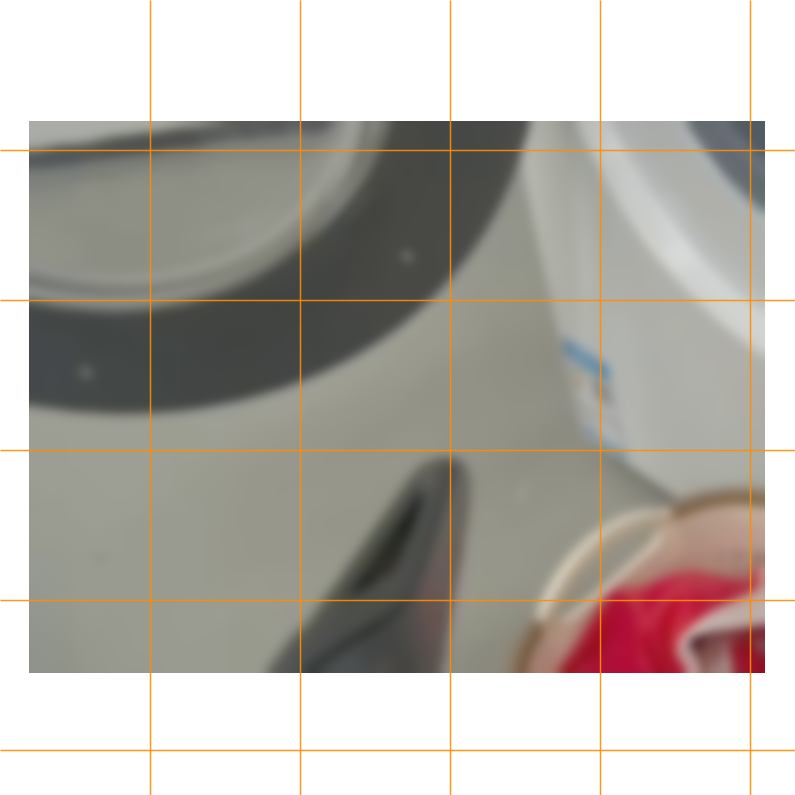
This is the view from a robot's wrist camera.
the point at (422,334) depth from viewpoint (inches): 45.1
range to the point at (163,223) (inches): 21.0
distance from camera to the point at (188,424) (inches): 44.2
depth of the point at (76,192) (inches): 20.1
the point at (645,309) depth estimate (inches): 23.5
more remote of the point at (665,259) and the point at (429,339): point at (429,339)
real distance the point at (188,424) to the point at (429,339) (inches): 12.5
